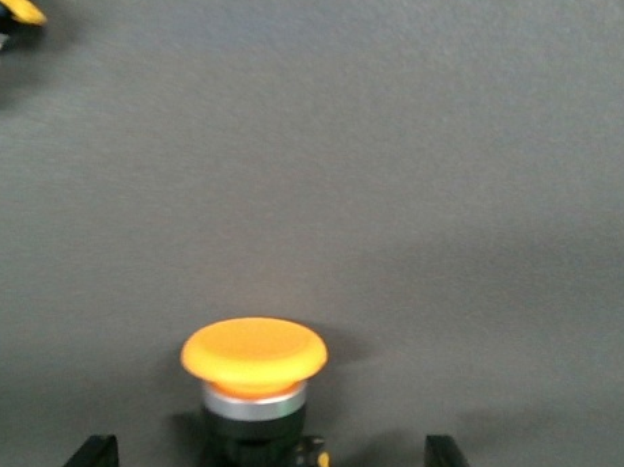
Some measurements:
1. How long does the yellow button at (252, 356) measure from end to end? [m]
About 0.041 m
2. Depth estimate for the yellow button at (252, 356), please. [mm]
About 145 mm
